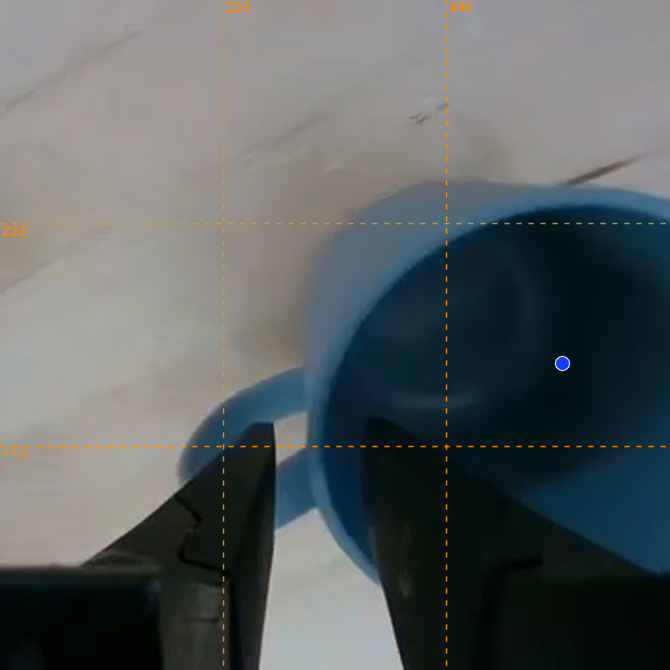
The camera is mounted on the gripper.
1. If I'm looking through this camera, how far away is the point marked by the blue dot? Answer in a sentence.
Seen from the camera, the point marked by the blue dot lies at a depth of 17.3 cm.
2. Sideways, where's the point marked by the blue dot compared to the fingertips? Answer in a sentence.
In the left-right direction, the point marked by the blue dot is displaced from the claw by 8.0 cm to the right.
